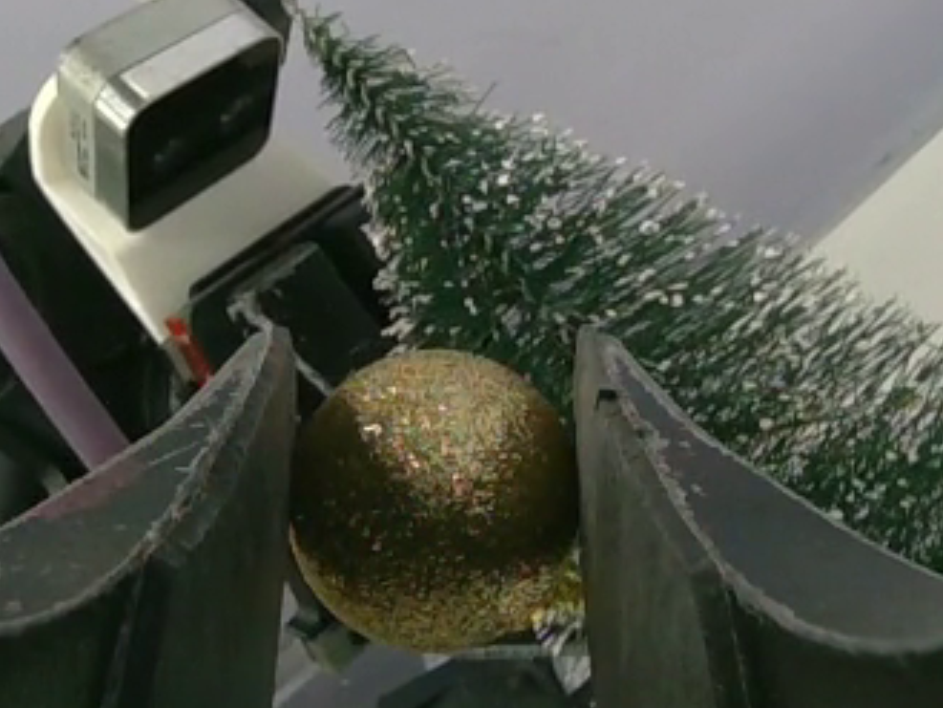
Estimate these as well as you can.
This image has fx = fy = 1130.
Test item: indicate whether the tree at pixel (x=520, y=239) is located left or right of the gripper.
right
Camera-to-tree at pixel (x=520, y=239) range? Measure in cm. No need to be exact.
19 centimeters
